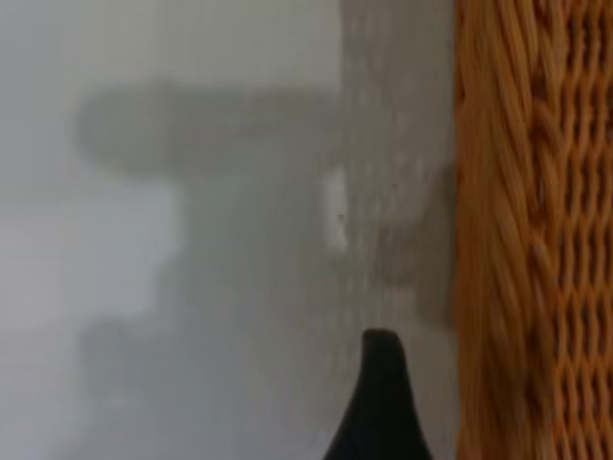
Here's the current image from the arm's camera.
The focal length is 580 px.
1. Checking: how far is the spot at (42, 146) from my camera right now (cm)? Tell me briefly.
Seen from the camera, the spot at (42, 146) lies at a depth of 20.0 cm.
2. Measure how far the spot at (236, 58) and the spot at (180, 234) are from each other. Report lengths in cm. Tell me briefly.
The real-world distance between the spot at (236, 58) and the spot at (180, 234) is approximately 6.5 cm.
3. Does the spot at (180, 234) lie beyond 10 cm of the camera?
Yes
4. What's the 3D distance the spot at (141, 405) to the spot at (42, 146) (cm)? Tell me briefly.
distance from the spot at (141, 405) to the spot at (42, 146) is roughly 9.6 cm
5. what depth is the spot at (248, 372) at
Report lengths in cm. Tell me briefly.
From the lens, the spot at (248, 372) is about 21.5 cm away.
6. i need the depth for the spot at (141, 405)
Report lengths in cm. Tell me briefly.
In this image, the depth of the spot at (141, 405) is roughly 20.9 cm.
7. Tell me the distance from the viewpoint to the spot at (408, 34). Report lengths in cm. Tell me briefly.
The spot at (408, 34) has a depth from the camera of 21.8 cm.
